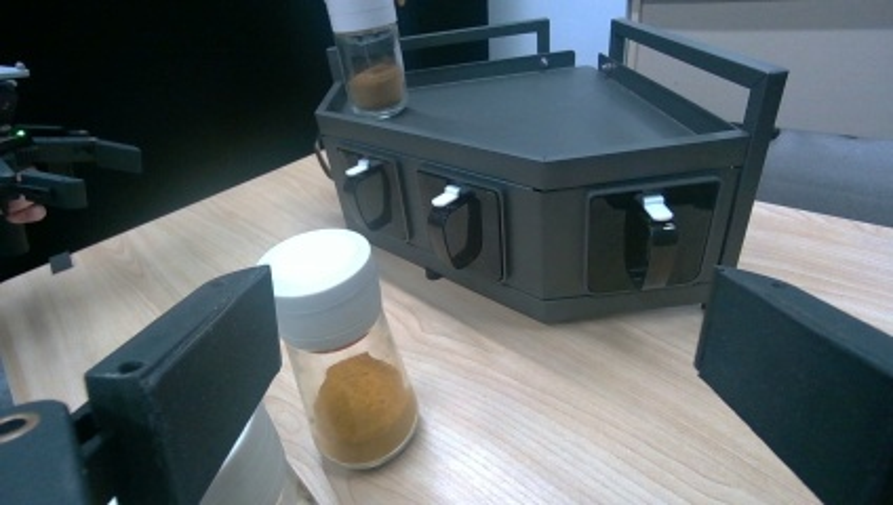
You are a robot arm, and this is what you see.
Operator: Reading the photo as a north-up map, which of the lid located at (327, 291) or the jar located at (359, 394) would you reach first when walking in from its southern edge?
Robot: the jar
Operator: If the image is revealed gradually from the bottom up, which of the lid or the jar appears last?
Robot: the lid
